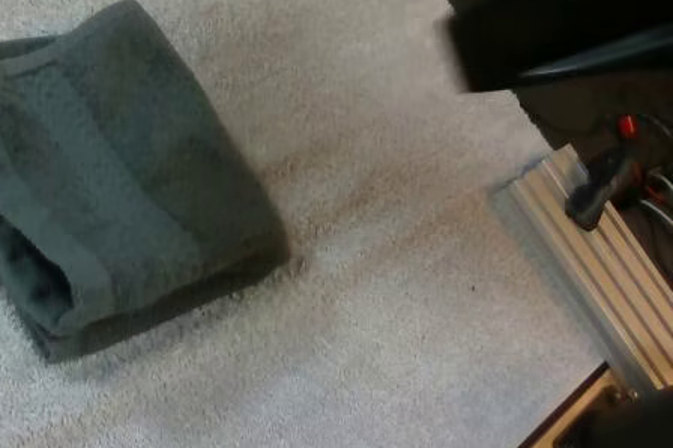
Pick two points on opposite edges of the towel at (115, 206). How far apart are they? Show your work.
Actual span: about 14.6 cm
Opposite edges: (23, 39), (176, 315)
Apparent span = sqrt((176 - 23)^2 + (315 - 39)^2) = 316 px
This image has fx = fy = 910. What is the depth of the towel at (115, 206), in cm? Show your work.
Depth = focal length * actual span / apparent span = 910 * 14.6 / 316 = 42.0 cm
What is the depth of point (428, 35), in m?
0.613
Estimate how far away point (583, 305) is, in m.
0.568
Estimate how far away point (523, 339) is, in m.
0.539
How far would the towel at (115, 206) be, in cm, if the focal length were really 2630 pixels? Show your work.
Depth = focal length * actual span / apparent span = 2630 * 14.6 / 316 = 121.5 cm
